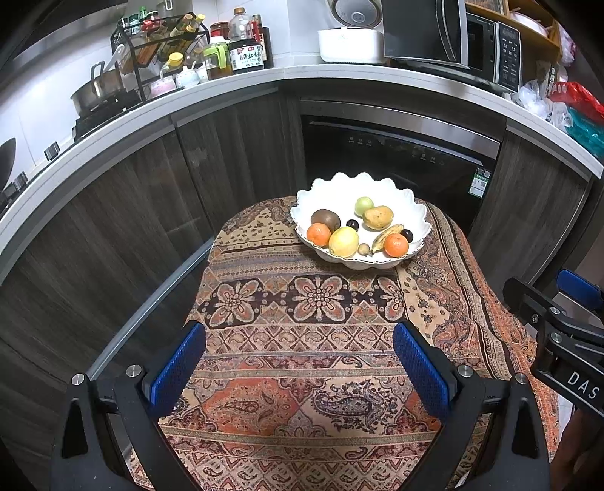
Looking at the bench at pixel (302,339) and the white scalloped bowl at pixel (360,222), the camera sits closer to the bench.
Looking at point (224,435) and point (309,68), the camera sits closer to point (224,435).
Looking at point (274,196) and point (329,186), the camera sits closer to point (329,186).
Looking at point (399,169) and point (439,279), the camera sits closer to point (439,279).
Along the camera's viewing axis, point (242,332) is 14.1 inches out.
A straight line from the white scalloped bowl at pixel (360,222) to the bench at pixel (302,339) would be 11.6 inches long.
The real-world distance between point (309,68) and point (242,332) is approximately 26.1 inches.
